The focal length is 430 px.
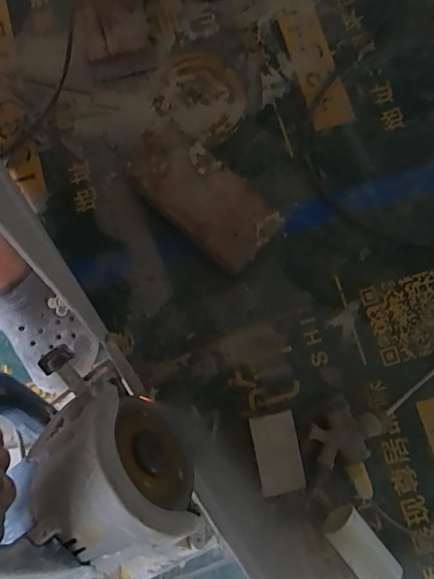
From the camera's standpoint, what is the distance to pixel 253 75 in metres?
0.693

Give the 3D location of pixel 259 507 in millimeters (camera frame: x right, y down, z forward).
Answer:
(55, 284, 558)

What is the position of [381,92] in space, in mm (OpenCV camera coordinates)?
(259, -311, 674)

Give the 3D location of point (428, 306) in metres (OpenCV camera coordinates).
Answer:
(0.305, 0.024, 0.618)

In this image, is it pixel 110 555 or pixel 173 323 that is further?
pixel 173 323

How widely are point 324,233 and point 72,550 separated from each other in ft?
1.649

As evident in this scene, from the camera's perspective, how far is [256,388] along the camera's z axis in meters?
0.596

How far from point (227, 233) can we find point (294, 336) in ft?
0.576

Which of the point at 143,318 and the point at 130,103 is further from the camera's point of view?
the point at 130,103

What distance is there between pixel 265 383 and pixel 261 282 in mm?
145

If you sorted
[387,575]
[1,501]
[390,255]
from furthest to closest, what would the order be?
[390,255] > [387,575] > [1,501]

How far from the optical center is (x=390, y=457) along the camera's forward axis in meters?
0.575

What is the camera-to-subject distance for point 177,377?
23.86 inches

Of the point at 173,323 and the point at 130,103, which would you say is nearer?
the point at 173,323

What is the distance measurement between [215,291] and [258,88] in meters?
0.340

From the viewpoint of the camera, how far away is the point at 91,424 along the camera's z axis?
301 mm

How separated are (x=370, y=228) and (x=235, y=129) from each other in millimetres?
258

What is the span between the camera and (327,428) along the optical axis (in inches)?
22.08

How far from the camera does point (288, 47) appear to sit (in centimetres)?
69.8

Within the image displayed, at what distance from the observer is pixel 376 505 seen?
557 mm

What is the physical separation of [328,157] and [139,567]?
578 mm

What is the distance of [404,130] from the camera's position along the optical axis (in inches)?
26.48

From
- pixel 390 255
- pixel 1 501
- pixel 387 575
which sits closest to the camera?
pixel 1 501
